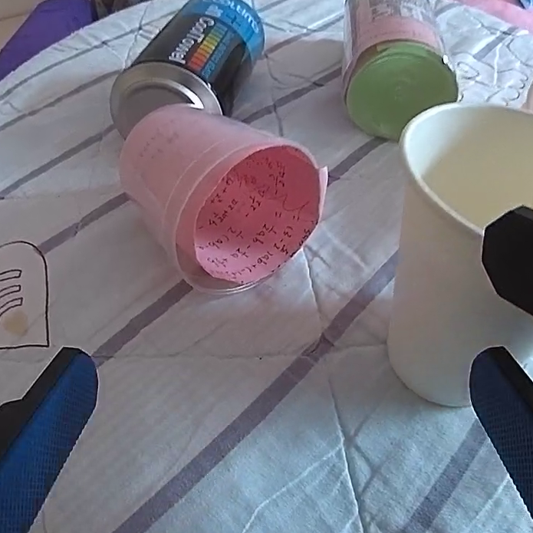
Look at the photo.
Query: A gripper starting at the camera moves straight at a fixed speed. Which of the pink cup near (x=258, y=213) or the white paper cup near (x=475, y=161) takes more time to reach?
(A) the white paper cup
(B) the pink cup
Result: B
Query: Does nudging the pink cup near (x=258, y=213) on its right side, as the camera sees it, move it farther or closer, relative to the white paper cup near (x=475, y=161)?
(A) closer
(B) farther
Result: B
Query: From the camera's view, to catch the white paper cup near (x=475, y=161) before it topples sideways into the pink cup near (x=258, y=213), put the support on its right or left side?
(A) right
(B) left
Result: B
